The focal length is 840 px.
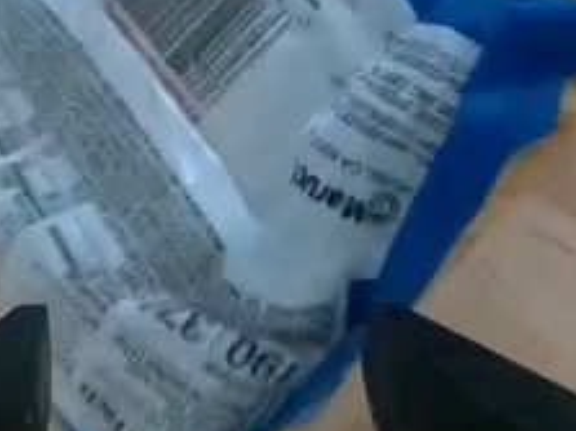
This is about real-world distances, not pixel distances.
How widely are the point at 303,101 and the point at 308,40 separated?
10mm

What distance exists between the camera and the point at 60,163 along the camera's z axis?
0.141m

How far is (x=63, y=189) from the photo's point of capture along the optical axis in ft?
0.460

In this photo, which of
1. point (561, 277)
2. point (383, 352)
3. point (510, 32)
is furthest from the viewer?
point (561, 277)

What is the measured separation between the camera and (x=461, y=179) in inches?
5.19

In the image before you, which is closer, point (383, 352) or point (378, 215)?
point (383, 352)

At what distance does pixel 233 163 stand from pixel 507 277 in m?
0.066

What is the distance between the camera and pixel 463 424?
0.085 metres

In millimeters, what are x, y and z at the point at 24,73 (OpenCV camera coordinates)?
(-47, -26, 145)

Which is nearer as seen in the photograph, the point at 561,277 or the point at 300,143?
the point at 300,143

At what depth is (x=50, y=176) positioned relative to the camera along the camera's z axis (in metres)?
0.141

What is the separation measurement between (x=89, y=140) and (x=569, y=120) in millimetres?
98

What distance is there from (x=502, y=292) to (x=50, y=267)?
0.288ft

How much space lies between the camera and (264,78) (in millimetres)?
136

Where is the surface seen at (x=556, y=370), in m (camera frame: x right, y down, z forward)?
(0.049, 0.029, 0.169)

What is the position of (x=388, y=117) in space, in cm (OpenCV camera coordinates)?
(1.4, -1.5, 13.0)

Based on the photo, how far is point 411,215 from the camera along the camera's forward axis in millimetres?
131

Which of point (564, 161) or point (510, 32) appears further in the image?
point (564, 161)

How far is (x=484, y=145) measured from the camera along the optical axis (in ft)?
0.430

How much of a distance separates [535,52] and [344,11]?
0.029 metres

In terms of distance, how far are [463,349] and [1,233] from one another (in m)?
0.084

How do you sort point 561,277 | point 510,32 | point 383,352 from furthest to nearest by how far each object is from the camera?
1. point 561,277
2. point 510,32
3. point 383,352

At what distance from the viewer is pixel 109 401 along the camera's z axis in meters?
0.136
